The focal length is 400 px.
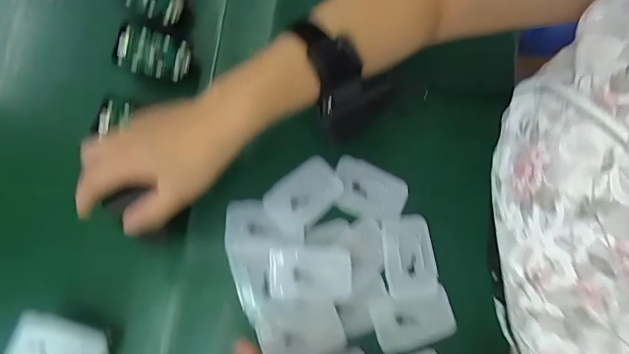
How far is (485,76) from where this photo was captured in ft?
1.275

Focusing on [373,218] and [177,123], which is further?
[373,218]

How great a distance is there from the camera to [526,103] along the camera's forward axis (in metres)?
0.243

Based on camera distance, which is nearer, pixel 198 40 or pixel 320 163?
pixel 320 163

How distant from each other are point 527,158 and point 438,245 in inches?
9.42

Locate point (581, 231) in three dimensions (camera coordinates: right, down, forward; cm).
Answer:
(13.6, 2.8, 20.3)

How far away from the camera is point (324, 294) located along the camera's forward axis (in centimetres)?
34.1

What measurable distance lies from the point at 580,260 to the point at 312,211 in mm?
209

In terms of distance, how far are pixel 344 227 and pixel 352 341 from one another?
0.097m

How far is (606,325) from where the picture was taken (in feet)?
0.634

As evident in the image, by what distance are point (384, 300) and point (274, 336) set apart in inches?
3.90

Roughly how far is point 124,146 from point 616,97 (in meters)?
0.295

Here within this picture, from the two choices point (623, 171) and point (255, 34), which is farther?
point (255, 34)

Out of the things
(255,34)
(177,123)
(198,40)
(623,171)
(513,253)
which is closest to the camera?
(623,171)

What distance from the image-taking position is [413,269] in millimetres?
353

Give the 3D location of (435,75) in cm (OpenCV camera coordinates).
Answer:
(12.1, -10.1, 39.8)

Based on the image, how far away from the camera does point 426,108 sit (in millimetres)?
420

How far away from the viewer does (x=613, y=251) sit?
0.639 feet

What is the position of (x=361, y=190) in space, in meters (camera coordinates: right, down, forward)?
(0.043, 0.013, 0.372)

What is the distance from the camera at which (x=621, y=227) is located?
192 millimetres

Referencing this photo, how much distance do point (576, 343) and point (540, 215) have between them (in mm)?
65

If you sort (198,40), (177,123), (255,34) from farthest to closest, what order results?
1. (255,34)
2. (198,40)
3. (177,123)

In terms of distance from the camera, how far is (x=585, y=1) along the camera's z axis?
275 mm
